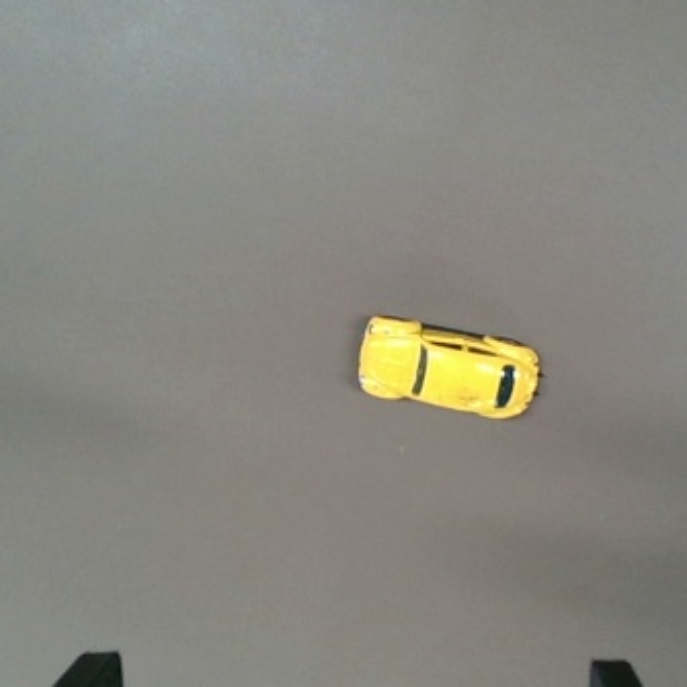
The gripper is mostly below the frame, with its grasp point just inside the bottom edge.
Query: In camera terms, does the TCP go up or down to point at the yellow beetle car?
Result: Up
Query: How far forward along the approach axis does the yellow beetle car sit relative to the gripper's fingertips?
Result: Approx. 29.1 cm
Query: How far across, left or right, is the yellow beetle car from the jaws?
Result: Right: 3.2 cm
